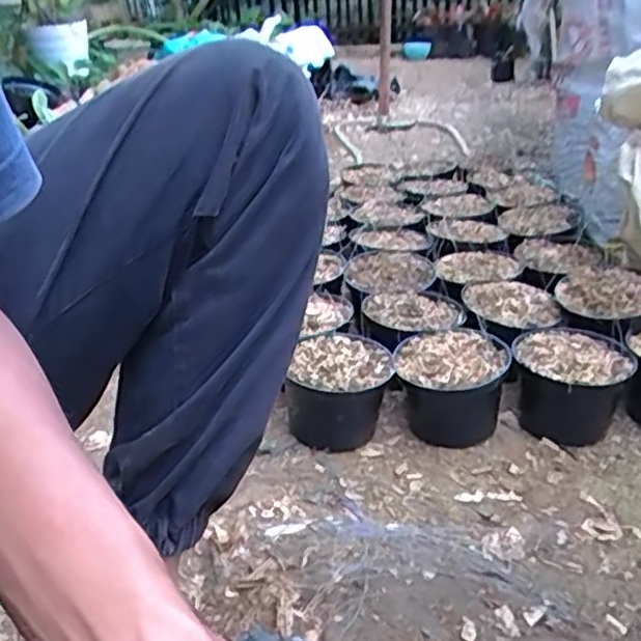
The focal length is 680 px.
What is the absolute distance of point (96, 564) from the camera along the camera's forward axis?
0.880ft

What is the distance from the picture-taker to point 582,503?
2.519ft

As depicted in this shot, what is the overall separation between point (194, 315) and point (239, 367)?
56 mm

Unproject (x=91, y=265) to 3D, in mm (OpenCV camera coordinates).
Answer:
(-144, -35, 428)

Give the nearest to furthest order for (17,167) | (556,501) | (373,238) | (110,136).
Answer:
1. (17,167)
2. (110,136)
3. (556,501)
4. (373,238)

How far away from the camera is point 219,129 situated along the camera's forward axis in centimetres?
42.6

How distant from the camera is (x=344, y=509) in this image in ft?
2.526

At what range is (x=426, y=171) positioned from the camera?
167.8 centimetres

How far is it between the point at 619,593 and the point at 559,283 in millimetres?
471

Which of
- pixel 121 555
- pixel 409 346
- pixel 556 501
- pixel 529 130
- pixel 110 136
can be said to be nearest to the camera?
pixel 121 555

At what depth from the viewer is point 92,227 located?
16.79 inches

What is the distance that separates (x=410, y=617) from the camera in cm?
64.2

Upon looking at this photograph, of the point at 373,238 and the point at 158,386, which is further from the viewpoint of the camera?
the point at 373,238

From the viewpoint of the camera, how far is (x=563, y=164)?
1.639m

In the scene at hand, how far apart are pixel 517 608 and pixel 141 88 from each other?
1.841 feet

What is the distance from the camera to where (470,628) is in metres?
0.633

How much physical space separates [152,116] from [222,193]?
0.209 ft

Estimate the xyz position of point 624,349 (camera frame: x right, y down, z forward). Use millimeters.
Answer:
(389, 36, 870)

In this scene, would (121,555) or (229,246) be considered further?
(229,246)

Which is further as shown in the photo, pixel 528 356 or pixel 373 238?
pixel 373 238

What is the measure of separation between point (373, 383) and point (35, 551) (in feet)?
1.897

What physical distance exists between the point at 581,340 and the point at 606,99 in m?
0.503

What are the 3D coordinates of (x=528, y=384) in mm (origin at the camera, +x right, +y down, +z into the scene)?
(273, 84, 895)
